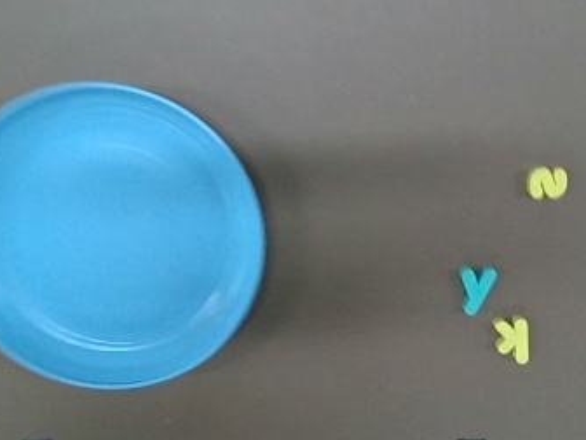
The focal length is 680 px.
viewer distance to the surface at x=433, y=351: 46.7 cm
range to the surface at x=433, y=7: 41.0 cm
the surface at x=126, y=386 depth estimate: 44.3 cm
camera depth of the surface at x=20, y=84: 41.9 cm
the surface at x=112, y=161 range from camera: 42.7 cm
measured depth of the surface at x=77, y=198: 43.3 cm
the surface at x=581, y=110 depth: 42.7 cm
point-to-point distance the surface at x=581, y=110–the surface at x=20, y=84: 35.5 cm
